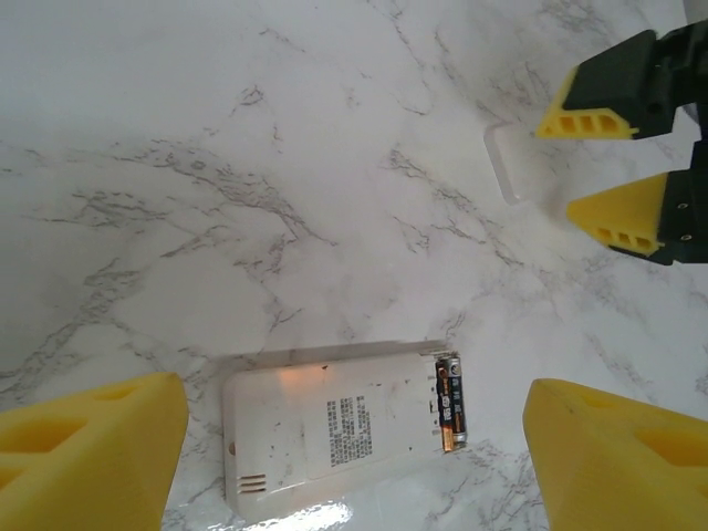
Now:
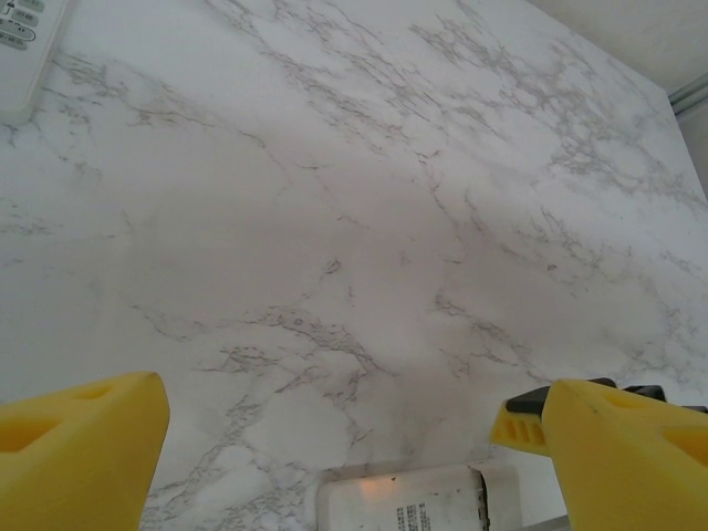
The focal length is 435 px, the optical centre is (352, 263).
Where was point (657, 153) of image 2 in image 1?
[657, 22]
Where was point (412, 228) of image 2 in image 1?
[364, 62]
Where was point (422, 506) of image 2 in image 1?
[360, 399]
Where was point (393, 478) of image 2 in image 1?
[324, 367]
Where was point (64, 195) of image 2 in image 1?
out of view
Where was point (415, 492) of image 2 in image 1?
[352, 383]
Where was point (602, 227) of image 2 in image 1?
hidden
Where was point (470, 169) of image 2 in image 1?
[444, 0]
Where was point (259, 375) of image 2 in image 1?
[137, 232]
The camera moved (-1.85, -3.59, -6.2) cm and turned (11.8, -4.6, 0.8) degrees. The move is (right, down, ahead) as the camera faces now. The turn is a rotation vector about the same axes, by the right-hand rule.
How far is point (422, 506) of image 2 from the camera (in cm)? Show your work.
In image 1: (360, 399)
Lens distortion: small
Without the rotation = (360, 399) rotated by (-11.8, 4.6, -0.8) degrees = (400, 506)
Parallax in x = 400 - 422 = -22 px
Pixels from centre = 400 - 352 = 48 px
Depth = (focal length * move right - pixels from centre * move ahead) / parallax = (435 * (-1.85) - 48 * (-6.2)) / (-22) = (-804.75 - (-297.6)) / (-22) = -507.15 / (-22) = 23.1 cm
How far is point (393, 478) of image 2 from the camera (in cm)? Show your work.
In image 1: (324, 367)
Lens distortion: small
Without the rotation = (324, 367) rotated by (-11.8, 4.6, -0.8) degrees = (361, 468)
Parallax in x = 361 - 393 = -32 px
Pixels from centre = 361 - 352 = 9 px
Depth = (focal length * move right - pixels from centre * move ahead) / parallax = (435 * (-1.85) - 9 * (-6.2)) / (-32) = (-804.75 - (-55.8)) / (-32) = -748.95 / (-32) = 23.4 cm
